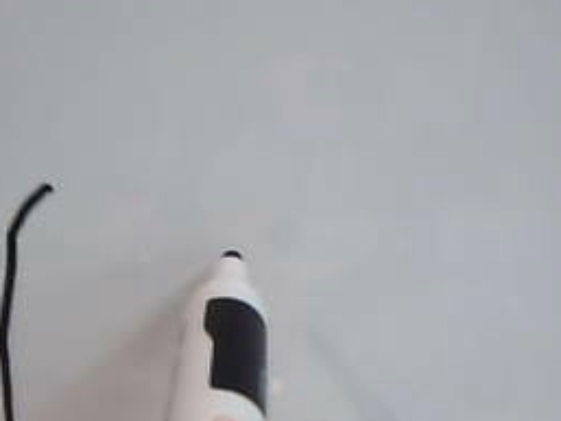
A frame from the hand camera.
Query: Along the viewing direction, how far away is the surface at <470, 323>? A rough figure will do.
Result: 19 centimeters
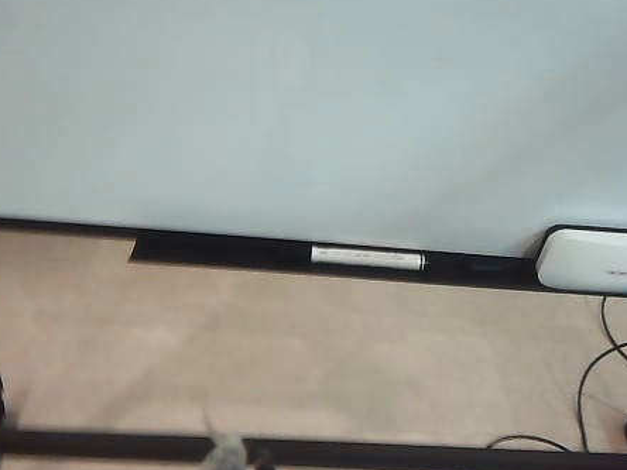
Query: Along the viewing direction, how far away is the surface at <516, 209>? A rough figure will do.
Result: 59 centimeters
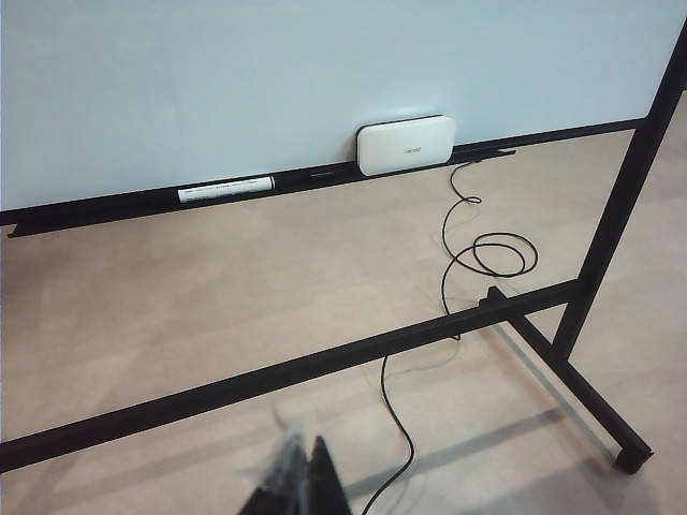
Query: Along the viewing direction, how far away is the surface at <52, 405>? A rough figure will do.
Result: 114 centimeters
